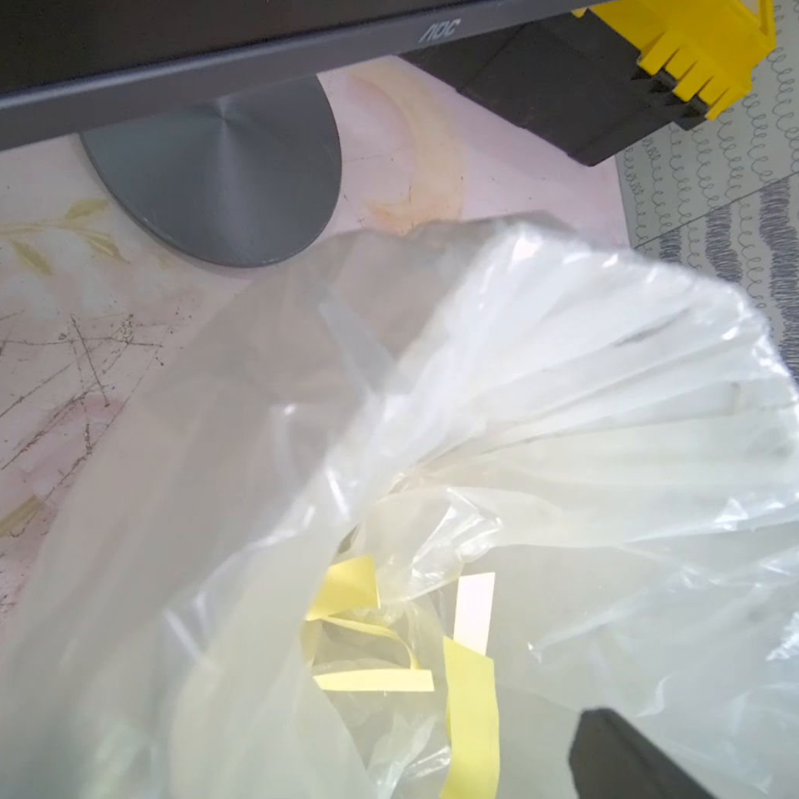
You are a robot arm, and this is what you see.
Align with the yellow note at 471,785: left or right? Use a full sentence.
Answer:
To reach the yellow note at 471,785, the hand has to go right.
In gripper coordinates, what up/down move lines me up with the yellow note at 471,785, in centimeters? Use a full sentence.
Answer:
The TCP, moving up or down in the tool frame to center on the yellow note at 471,785, needs to go 13.2 centimeters down.
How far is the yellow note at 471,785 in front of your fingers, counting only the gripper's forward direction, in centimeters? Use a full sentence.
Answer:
Moving straight along its axis, the tool tip reaches the level of the yellow note at 471,785 after 7.5 centimeters.
